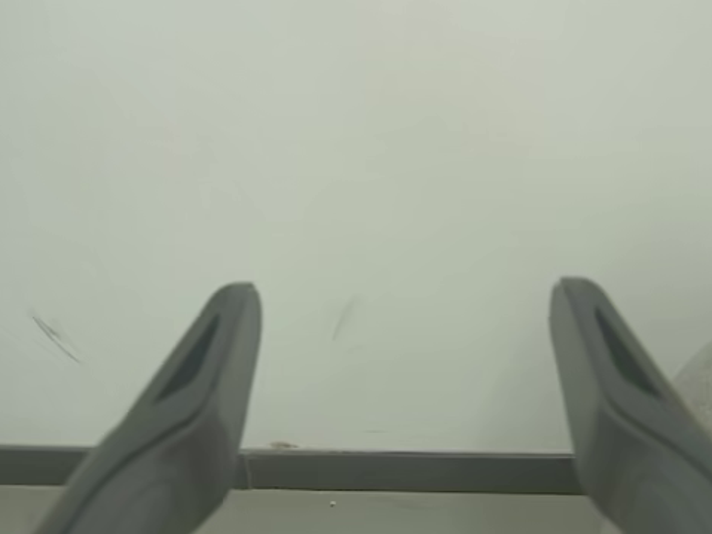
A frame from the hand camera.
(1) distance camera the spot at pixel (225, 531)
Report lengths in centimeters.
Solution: 71.3 centimeters
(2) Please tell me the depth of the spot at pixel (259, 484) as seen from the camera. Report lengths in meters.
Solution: 0.760 meters
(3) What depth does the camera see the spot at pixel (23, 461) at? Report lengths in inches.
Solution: 30.9 inches
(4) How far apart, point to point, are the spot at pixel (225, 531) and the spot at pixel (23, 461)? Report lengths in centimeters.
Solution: 24.8 centimeters
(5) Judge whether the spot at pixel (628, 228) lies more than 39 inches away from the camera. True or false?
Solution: False
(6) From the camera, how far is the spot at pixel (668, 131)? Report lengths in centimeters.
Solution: 56.9 centimeters
